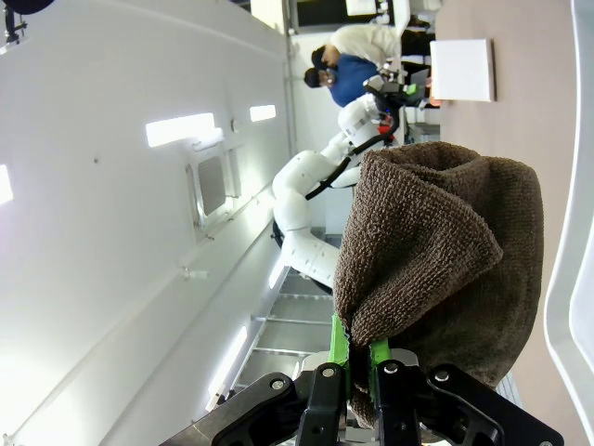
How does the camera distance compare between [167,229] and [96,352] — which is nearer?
[96,352]

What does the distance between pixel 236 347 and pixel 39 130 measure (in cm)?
271.5

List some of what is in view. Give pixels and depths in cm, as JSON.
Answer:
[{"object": "cloth", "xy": [445, 252], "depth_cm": 10.2}]

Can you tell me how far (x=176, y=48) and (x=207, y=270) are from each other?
1.965m

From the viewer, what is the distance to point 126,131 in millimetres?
2000

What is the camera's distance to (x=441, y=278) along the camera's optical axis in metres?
0.103

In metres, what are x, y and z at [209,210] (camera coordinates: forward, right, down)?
(3.028, -0.755, -0.209)

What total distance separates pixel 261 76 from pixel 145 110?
254.9 centimetres

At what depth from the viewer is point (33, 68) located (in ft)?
4.003

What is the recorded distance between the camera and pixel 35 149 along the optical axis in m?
1.327

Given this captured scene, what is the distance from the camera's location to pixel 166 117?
2.410 metres

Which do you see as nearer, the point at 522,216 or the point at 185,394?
the point at 522,216

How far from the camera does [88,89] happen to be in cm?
163.2

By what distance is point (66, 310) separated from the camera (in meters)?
1.518

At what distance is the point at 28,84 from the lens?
1.208 m

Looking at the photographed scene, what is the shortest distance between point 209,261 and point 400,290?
9.923 ft

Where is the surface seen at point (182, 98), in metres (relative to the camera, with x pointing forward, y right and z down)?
(2.586, -0.916, -1.122)

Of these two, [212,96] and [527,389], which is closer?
[527,389]
